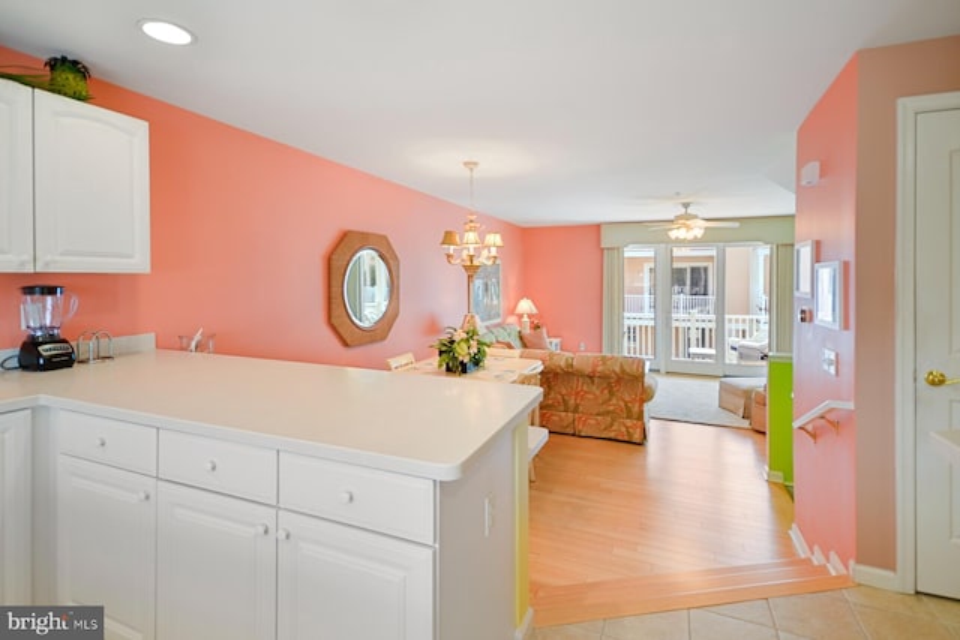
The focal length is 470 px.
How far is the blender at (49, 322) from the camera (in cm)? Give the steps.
Opposite edges: (50, 285), (45, 371)
Actual size ~ 37.6 cm
Size in the image = sqrt((50 - 45)**2 + (371 - 285)**2) = 86 px
Depth = focal length * actual size / size in the image = 470 * 37.6 / 86 = 205.5 cm
